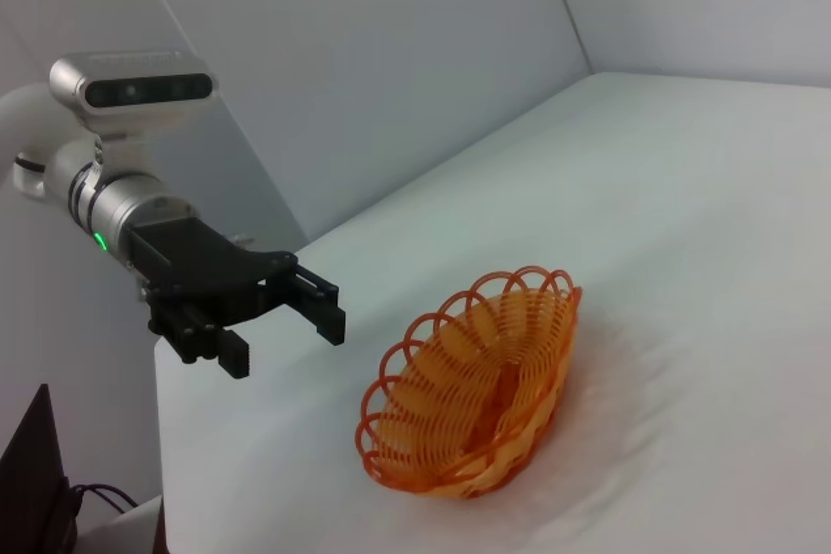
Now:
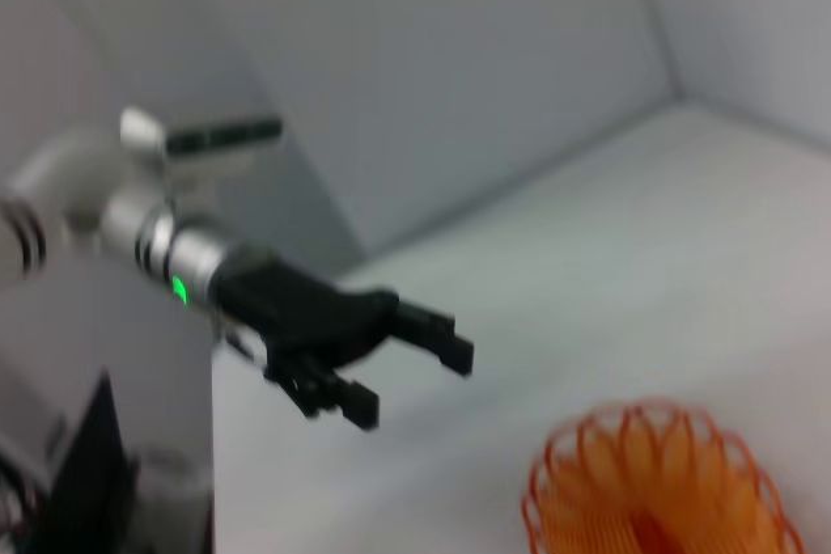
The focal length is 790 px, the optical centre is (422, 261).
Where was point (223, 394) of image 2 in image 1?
[164, 371]
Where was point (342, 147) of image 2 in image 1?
[273, 127]
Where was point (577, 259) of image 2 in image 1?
[505, 197]
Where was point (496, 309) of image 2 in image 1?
[431, 248]
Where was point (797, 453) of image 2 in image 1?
[714, 278]
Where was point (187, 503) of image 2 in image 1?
[133, 527]
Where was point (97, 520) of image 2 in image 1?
[37, 540]
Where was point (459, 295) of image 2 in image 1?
[396, 247]
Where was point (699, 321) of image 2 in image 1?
[618, 212]
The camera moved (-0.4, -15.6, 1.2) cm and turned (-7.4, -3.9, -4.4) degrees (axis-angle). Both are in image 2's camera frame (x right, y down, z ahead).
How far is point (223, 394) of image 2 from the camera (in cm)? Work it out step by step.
Same point in image 1: (164, 371)
Lens distortion: small
With the camera's turn undone = (164, 371) rotated by (7.4, 3.9, 4.4) degrees = (221, 250)
Shift in y = 250 - 394 = -144 px
Pixels from centre = 250 - 261 = -11 px
Depth = (focal length · move down - pixels from centre · move ahead) / shift = (790 · (-15.6) - (-11) · 1.2) / (-144) = (-12324 - (-13.2)) / (-144) = -12310.8 / (-144) = 85.5 cm
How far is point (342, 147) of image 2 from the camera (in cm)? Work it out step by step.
Same point in image 1: (273, 127)
Lens distortion: small
With the camera's turn undone = (273, 127) rotated by (7.4, 3.9, 4.4) degrees = (339, 12)
Shift in y = 12 - 147 = -135 px
Pixels from centre = 12 - 261 = -249 px
Depth = (focal length · move down - pixels from centre · move ahead) / shift = (790 · (-15.6) - (-249) · 1.2) / (-135) = (-12324 - (-298.8)) / (-135) = -12025.2 / (-135) = 89.1 cm
